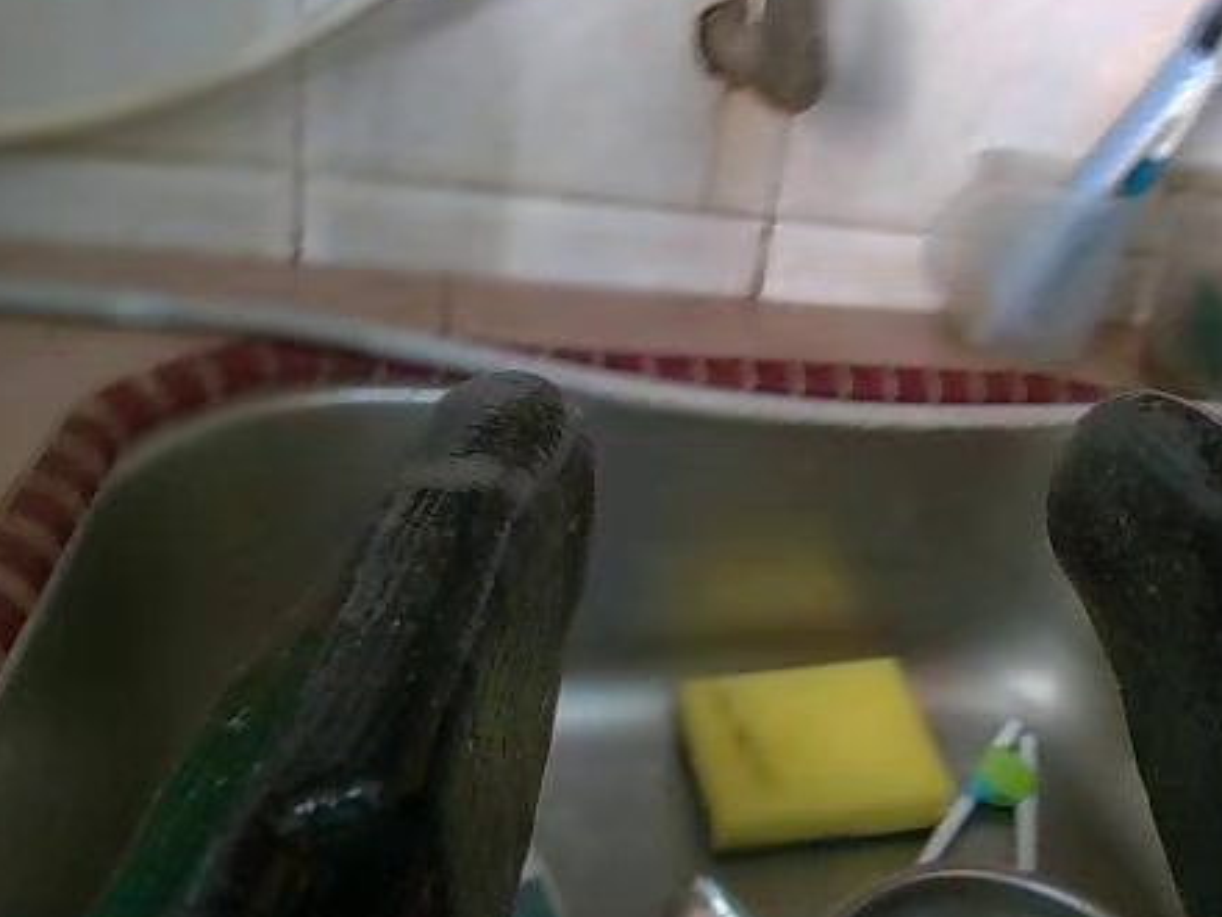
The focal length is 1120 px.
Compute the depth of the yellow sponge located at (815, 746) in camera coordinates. It's about 43.1 cm away.
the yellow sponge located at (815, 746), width The yellow sponge located at (815, 746): about 9.8 cm.
